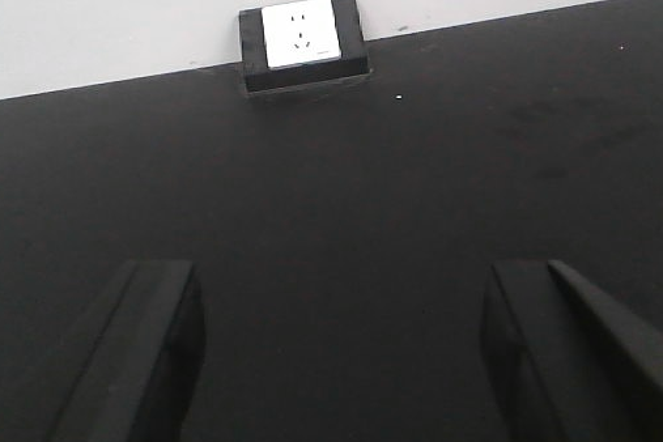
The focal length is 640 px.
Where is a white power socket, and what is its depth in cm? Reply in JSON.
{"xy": [300, 29], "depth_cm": 76.3}
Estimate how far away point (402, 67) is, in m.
0.761
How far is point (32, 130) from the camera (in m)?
0.748
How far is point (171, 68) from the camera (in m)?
0.828
